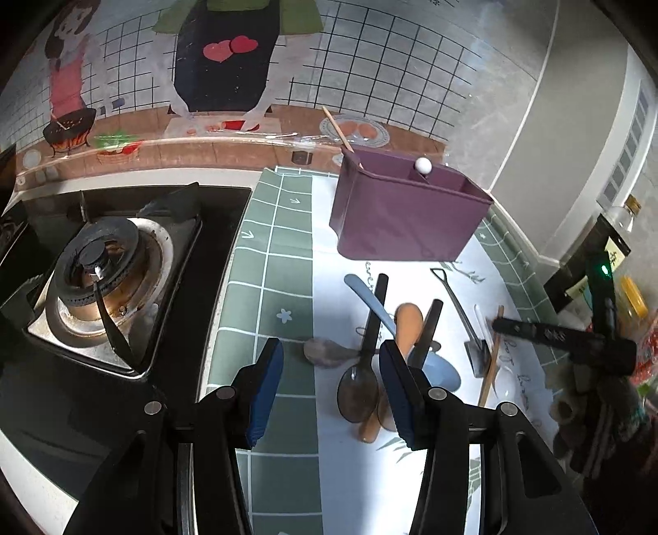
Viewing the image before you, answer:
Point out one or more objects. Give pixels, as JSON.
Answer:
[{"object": "gas stove", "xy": [103, 280]}]

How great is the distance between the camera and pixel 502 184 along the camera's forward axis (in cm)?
40.7

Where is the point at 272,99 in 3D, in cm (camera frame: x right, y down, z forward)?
(-8.8, -27.6, 31.3)

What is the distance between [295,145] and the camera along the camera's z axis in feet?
1.21

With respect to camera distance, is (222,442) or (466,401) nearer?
(222,442)

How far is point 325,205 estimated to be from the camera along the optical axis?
1.167ft

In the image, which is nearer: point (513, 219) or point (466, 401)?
point (466, 401)

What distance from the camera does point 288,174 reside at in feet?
1.30

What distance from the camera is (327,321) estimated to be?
228mm

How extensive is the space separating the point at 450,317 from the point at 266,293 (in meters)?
0.20

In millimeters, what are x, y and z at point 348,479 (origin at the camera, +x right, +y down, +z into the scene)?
(13, 143, 138)

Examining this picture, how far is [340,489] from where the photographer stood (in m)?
0.13

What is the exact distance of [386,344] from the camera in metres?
0.11

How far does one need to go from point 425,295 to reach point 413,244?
0.06 metres

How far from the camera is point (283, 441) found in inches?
5.89

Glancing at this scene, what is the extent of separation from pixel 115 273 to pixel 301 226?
0.722ft

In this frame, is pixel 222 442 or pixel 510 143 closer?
pixel 222 442

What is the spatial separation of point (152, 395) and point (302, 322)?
0.14m
